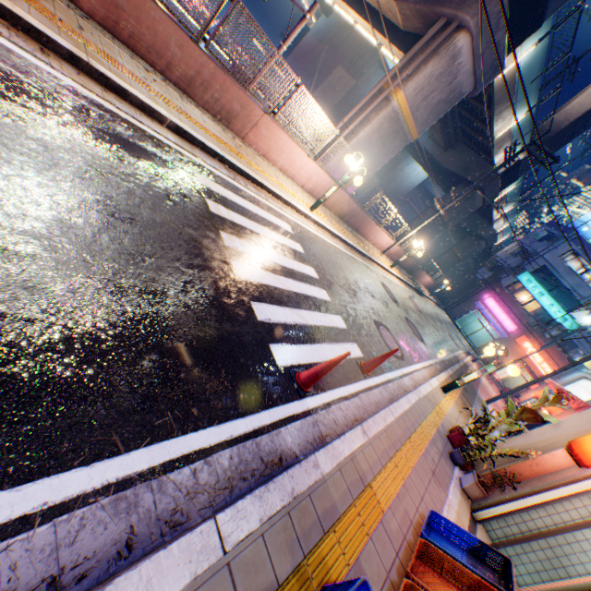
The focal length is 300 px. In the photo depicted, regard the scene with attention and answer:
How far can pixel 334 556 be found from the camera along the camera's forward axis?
2584 millimetres

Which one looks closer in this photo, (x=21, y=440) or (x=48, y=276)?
(x=21, y=440)

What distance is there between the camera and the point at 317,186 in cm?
1187

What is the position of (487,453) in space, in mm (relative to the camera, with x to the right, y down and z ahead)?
(3840, 3174, 5922)

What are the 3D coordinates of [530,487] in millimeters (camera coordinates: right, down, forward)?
(4095, 3338, 5148)

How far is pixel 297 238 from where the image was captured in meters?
8.12

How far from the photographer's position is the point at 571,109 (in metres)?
20.0

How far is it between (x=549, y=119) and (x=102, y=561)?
30.1 m

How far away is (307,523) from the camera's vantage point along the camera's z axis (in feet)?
8.45

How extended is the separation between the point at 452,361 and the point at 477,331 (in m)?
27.9

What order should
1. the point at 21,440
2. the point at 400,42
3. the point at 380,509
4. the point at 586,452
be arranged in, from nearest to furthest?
the point at 21,440
the point at 380,509
the point at 586,452
the point at 400,42

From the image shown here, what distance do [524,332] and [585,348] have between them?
17.2 feet

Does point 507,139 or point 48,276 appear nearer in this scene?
point 48,276

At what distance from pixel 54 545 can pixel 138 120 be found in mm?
5783

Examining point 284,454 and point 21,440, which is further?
point 284,454

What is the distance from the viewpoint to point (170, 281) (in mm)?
3375

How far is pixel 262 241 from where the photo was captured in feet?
20.1

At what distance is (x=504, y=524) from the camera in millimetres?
5309

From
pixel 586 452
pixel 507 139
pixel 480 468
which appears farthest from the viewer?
pixel 507 139

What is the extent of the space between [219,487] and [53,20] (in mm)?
6736

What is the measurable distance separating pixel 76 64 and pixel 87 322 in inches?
180

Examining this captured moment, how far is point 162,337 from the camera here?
284cm

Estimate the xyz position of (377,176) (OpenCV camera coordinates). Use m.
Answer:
(8.64, -12.54, 31.23)
